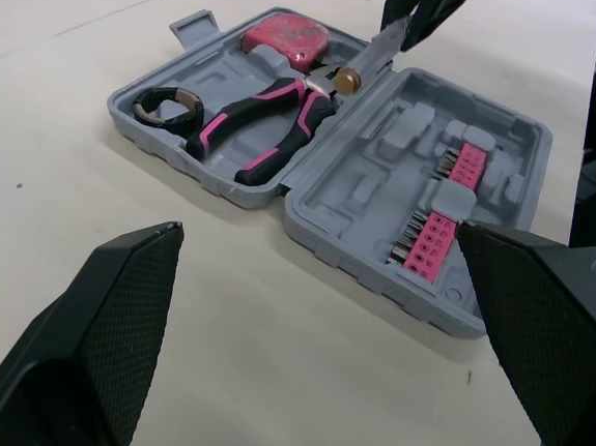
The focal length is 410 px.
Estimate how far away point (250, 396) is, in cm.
16.1
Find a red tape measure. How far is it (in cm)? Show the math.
Pixel: (285, 35)
Opposite edges: (253, 26), (325, 52)
Size in pixels = sqrt((325 - 253)**2 + (52 - 26)**2) = 77 px
Real size ~ 6.1 cm
Distance from the camera = focal length * real size / size in pixels = 410 * 6.1 / 77 = 32.5 cm
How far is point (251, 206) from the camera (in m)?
0.22
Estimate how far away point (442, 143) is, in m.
0.27
